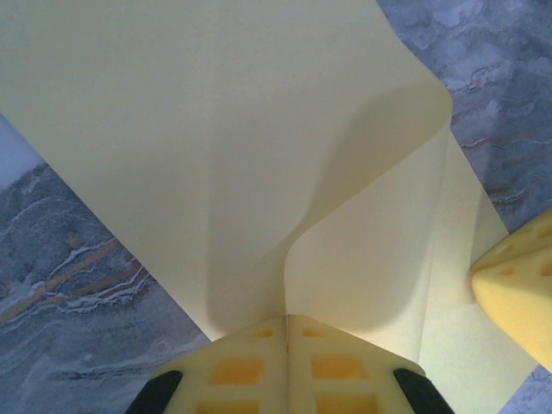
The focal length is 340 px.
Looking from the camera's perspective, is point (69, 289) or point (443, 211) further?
point (443, 211)

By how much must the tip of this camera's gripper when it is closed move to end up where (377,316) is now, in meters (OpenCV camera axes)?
(0.029, -0.001, 0.011)

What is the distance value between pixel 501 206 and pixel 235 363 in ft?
0.347

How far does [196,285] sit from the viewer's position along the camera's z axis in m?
0.088

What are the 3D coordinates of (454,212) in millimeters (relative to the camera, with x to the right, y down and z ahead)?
(58, 2, 113)

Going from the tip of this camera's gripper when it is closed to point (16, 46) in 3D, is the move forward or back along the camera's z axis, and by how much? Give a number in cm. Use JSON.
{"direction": "back", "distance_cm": 1.9}

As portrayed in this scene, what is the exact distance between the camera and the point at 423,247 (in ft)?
0.355

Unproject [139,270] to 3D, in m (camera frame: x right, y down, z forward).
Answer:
(-0.035, 0.016, 0.084)

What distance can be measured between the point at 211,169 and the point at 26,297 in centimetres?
5.2

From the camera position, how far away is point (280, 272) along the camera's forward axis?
9.3 cm

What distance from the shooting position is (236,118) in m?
0.089

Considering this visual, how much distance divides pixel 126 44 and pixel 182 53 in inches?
0.51

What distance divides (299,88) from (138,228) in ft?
0.186

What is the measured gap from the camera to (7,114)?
74 millimetres

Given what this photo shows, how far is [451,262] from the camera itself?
0.372ft

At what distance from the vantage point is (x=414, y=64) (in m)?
0.105

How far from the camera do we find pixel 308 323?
0.274 feet

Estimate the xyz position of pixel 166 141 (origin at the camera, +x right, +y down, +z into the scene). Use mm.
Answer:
(-28, -16, 84)

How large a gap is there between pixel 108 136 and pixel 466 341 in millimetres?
129

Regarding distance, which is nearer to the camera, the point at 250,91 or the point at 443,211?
the point at 250,91

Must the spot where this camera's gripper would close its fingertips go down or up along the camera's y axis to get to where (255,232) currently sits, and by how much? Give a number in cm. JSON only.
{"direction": "up", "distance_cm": 2.8}

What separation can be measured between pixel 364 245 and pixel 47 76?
0.091 metres

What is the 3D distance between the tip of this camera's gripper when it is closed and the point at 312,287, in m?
0.015

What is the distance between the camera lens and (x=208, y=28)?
8.6 cm

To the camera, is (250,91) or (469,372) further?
(469,372)
